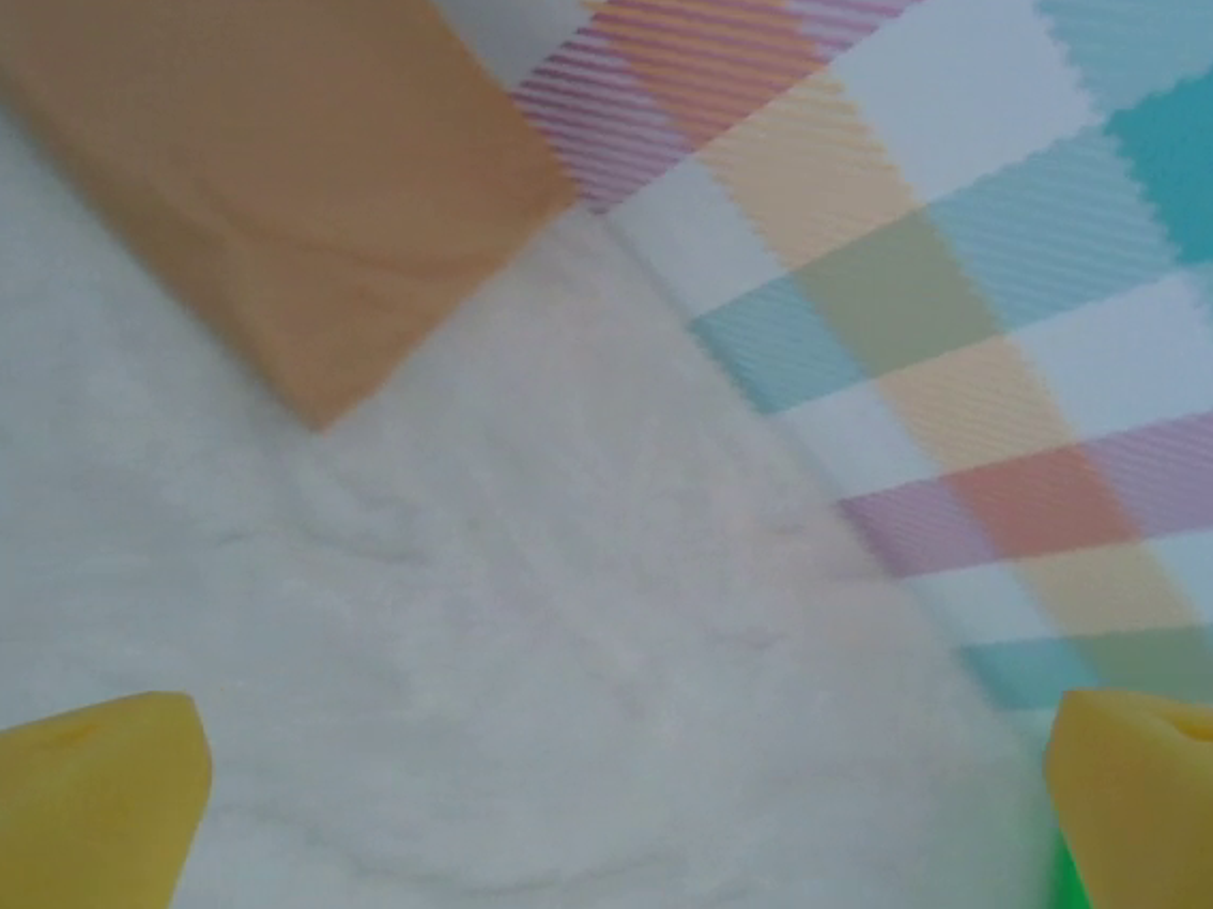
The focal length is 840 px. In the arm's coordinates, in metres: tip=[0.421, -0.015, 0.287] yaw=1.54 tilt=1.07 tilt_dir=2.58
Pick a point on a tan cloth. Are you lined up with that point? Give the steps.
Tan cloth: at (238, 73)
Spot straight below the gripper: (77, 762)
Gap right in the picture ≈ -0.007 m (measured parallel to the ground, though from here the point appears right of the landing spot)
Gap up in the picture ≈ 0.263 m
Picture right, in the arm's axes = (cos(yaw), sin(yaw)) = (cos(1.54), sin(1.54)) = (0.031, 1.000)
Picture up, in the arm's axes = (-sin(yaw), cos(yaw)) = (-1.000, 0.031)
Move = gap right × picture right + gap up × picture up = -0.007 × (0.031, 1.000) + 0.263 × (-1.000, 0.031) = (-0.263, 0.001) m
New position = tip + move = (0.421, -0.015) + (-0.263, 0.001) = (0.158, -0.014) m
Length of the move = √((-0.263)² + 0.001²) = 0.263 m
Lined up (within 0.02 m)? 0.263 ≥ 0.02, so no
